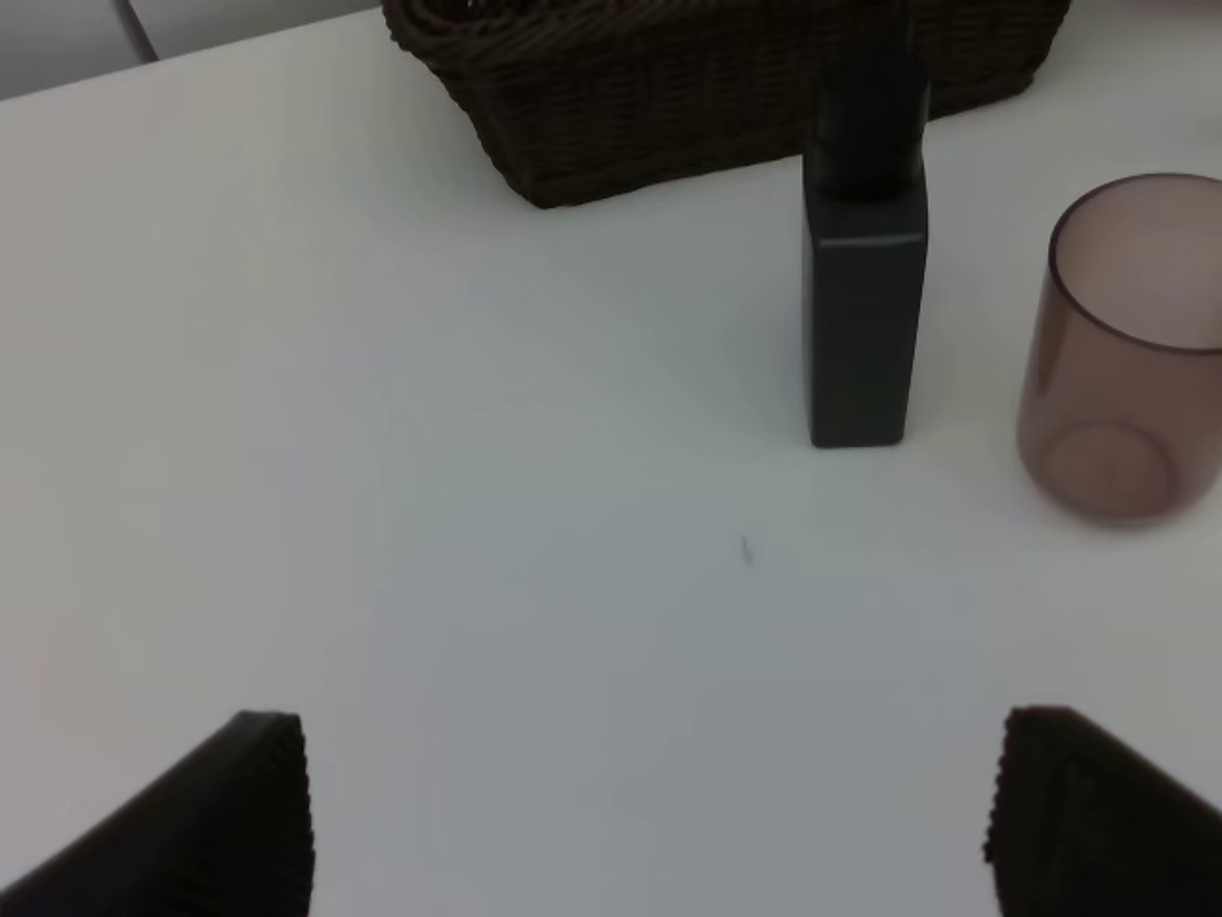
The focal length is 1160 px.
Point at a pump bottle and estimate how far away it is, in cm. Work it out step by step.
Position in the image: (869, 287)
Edges: (807, 225), (926, 227)
Size in the image = sqrt((926 - 807)**2 + (227 - 225)**2) = 119 px
Physical size ~ 3.4 cm
Distance = focal length * physical size / size in the image = 1160 * 3.4 / 119 = 33.1 cm
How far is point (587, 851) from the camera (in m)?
0.352
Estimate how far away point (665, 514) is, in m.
0.418
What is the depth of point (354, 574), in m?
0.418
